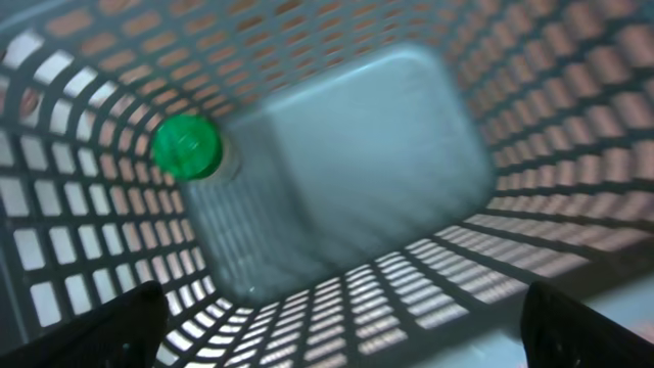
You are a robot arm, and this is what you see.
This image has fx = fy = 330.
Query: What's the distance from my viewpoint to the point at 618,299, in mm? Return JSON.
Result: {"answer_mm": 144}
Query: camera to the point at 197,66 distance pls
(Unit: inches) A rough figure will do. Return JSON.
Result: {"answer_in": 12}
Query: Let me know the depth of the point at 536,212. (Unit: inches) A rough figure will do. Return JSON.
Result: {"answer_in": 11}
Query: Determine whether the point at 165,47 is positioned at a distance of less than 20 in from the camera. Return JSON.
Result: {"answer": true}
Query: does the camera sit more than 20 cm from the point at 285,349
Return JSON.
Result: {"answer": true}
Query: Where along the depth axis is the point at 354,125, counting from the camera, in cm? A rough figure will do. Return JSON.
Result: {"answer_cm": 41}
